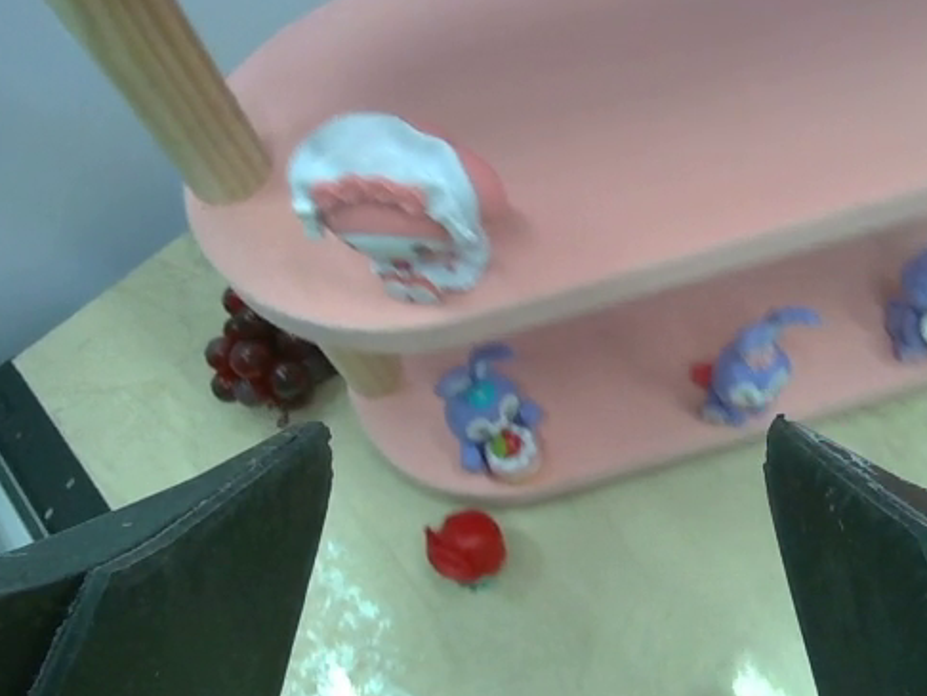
Which way, left or right in the image, would the pink figurine be shoved if the purple-and-white toy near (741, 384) were pushed straight into it?
Answer: left
If someone viewed this photo upside down, would the pink figurine look lower than the purple-and-white toy to them?
Answer: yes
Once the image is turned upside down by a half-turn rotation, is the purple-and-white toy on the right or left of the pink figurine?
Answer: left
Which of the pink figurine or the purple-and-white toy could a straight wire from the camera reach only using the longer length?
Answer: the purple-and-white toy
